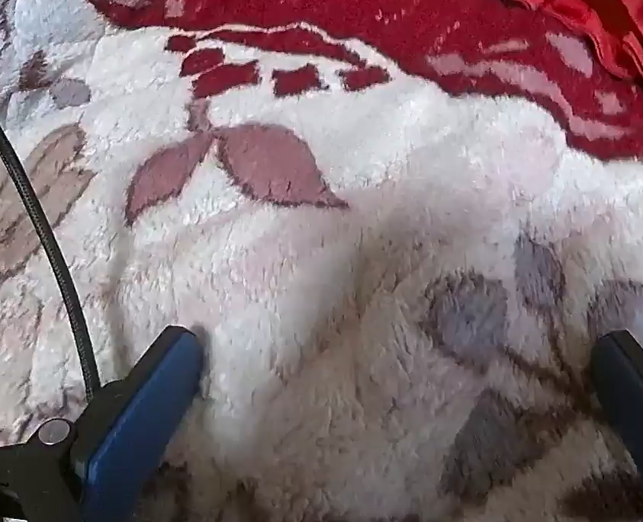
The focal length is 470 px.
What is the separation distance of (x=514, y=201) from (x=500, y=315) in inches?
1.45

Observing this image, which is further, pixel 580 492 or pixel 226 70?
pixel 226 70

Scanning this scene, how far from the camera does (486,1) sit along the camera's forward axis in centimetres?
21.1

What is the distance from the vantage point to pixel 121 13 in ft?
0.703

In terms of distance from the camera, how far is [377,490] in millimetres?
85

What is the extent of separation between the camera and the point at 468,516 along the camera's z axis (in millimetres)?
85

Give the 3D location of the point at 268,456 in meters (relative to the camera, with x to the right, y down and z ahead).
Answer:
(-0.012, 0.041, 0.093)

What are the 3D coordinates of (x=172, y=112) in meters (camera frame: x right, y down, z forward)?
(-0.063, -0.058, 0.179)

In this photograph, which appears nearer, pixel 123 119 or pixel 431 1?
pixel 123 119

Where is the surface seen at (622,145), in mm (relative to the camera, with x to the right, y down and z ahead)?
(109, -41, 143)

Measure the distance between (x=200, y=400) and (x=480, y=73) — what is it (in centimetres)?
14.5

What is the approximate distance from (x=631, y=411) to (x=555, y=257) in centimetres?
5.0

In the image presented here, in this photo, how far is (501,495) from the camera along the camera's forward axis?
86 millimetres

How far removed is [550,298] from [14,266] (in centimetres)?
16.5

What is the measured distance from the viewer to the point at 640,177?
0.133m

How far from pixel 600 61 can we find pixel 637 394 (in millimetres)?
169

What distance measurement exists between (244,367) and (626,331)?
91 mm

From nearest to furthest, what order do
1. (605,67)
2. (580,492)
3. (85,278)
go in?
(580,492) → (85,278) → (605,67)

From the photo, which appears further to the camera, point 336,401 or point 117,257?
point 117,257

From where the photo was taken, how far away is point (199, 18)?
228 mm

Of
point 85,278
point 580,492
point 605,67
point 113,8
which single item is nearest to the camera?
point 580,492

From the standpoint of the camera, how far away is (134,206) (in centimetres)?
14.7

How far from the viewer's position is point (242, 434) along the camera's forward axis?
9.9 cm
